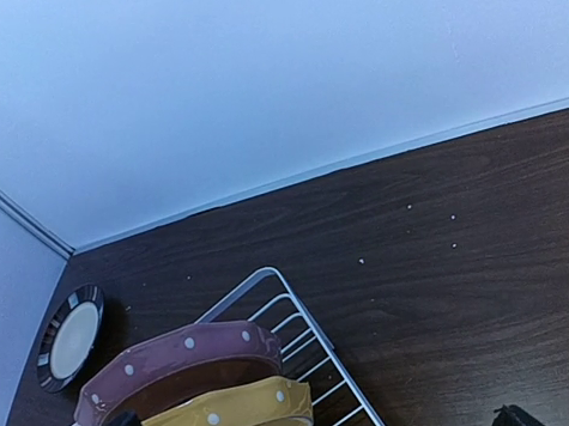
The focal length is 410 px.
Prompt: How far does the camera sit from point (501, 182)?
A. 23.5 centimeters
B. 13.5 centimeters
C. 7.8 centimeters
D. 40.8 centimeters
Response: D

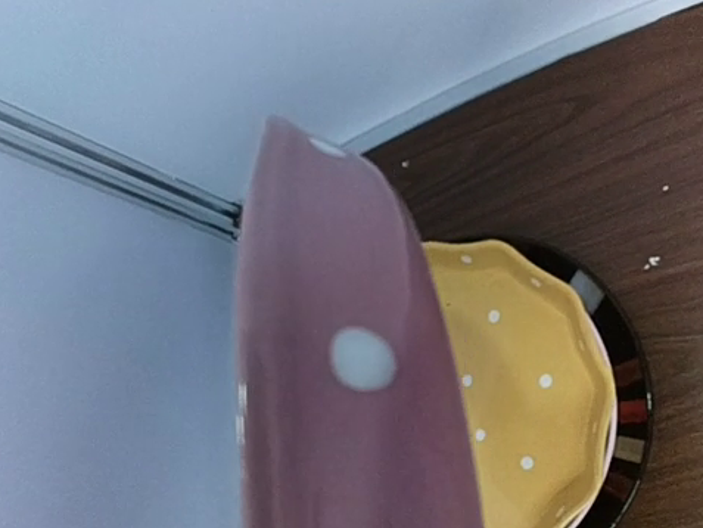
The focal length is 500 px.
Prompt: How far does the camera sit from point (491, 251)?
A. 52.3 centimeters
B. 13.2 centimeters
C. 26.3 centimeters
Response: C

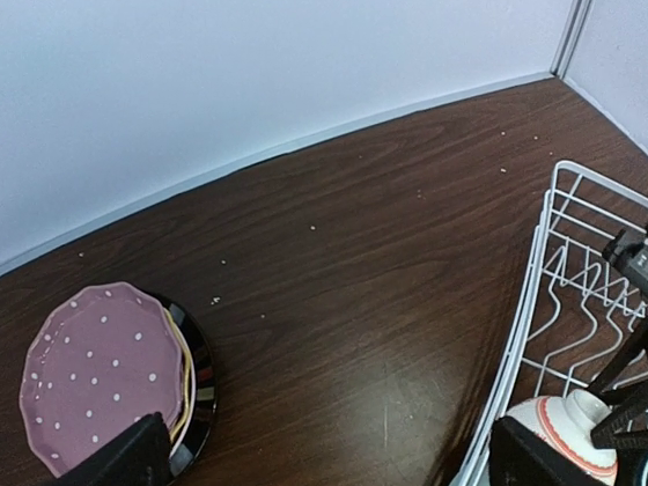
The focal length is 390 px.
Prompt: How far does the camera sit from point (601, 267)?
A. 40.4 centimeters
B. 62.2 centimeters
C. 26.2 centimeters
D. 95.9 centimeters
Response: A

